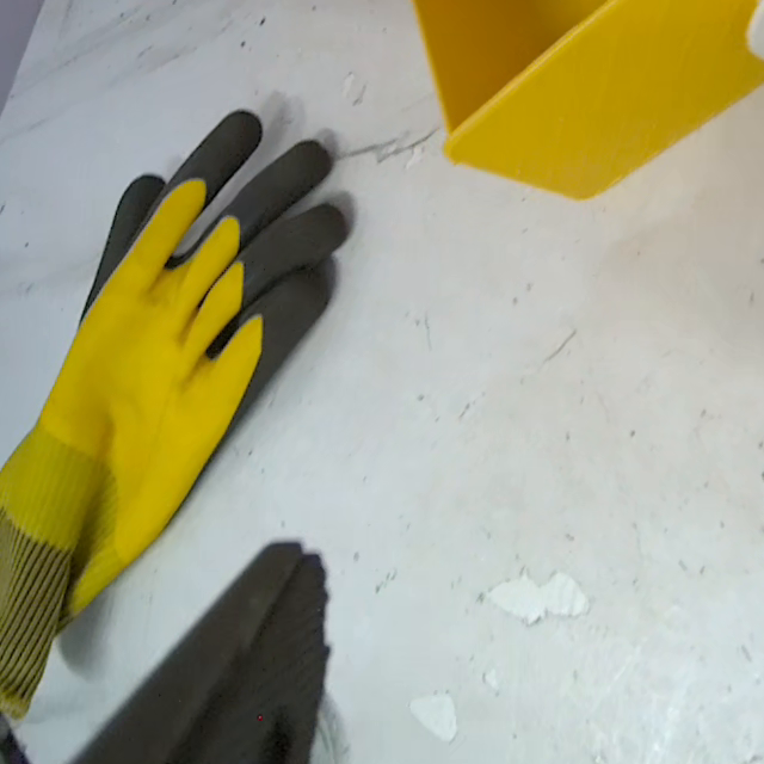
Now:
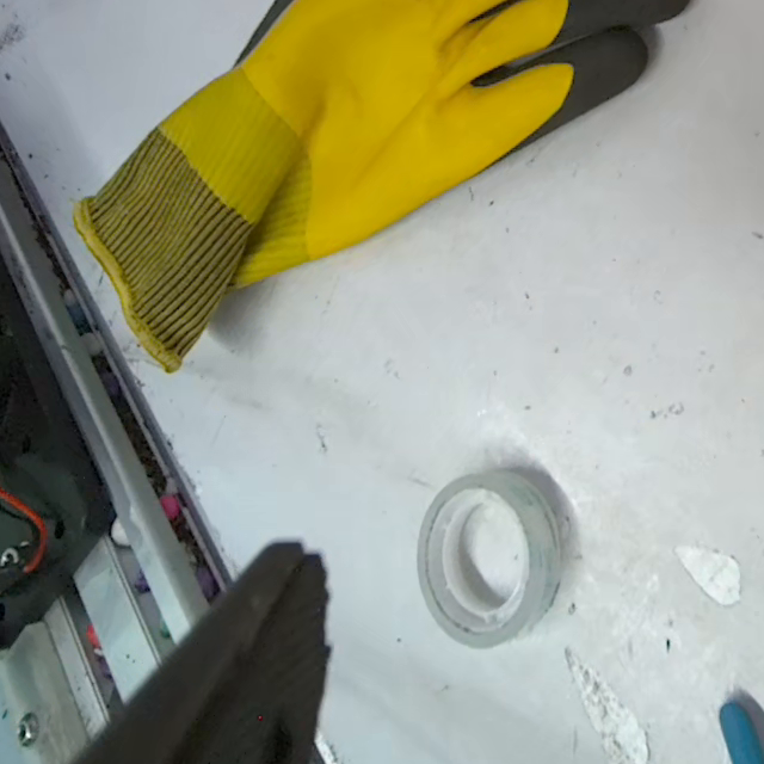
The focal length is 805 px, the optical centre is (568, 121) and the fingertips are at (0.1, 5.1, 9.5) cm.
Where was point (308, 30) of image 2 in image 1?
[82, 366]
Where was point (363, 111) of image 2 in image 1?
[141, 414]
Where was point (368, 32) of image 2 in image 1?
[125, 349]
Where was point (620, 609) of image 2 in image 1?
out of view
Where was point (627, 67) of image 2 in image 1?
[309, 299]
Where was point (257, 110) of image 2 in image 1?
[53, 450]
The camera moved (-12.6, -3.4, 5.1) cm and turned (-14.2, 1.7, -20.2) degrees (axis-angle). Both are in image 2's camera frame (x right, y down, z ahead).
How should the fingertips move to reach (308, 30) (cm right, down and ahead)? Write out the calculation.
In image 1: (82, 366)
Lens distortion: small
Without the rotation = (82, 366) rotated by (14.2, -1.7, 20.2) degrees = (38, -19)
Disparity in x = 38 - 308 = -270 px
Pixels from centre = 38 - 568 = -530 px
Depth = (focal length · move right - pixels from centre · move ahead) / disparity = (805 · (-12.6) - (-530) · 5.1) / (-270) = (-10143 - (-2703)) / (-270) = -7440 / (-270) = 27.6 cm
Right of the camera ≈ -9.0 cm
Down from the camera ≈ -2.9 cm
Offset = (right, down, depth) - fingertips = (-9.0, -2.9, 27.6) - (0.1, 5.1, 9.5) = (-9.1, -8.0, 18.1) cm
Is that point where the fingertips would close? no
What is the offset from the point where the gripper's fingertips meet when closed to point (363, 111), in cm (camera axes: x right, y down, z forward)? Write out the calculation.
In image 1: (141, 414)
Lens distortion: small
Without the rotation = (141, 414) rotated by (14.2, -1.7, 20.2) degrees = (86, 47)
Disparity in x = 86 - 363 = -277 px
Pixels from centre = 86 - 568 = -482 px
Depth = (focal length · move right - pixels from centre · move ahead) / disparity = (805 · (-12.6) - (-482) · 5.1) / (-277) = (-10143 - (-2458.2)) / (-277) = -7684.8 / (-277) = 27.7 cm
Right of the camera = (x - centre x) · depth / focal length = (363 - 568) · 27.7 / 805 = -7.1 cm
Down from the camera = (y - centre y) · depth / focal length = (111 - 121) · 27.7 / 805 = -0.3 cm
Offset = (right, down, depth) - fingertips = (-7.1, -0.3, 27.7) - (0.1, 5.1, 9.5) = (-7.2, -5.4, 18.2) cm
Is that point where the fingertips would close? no
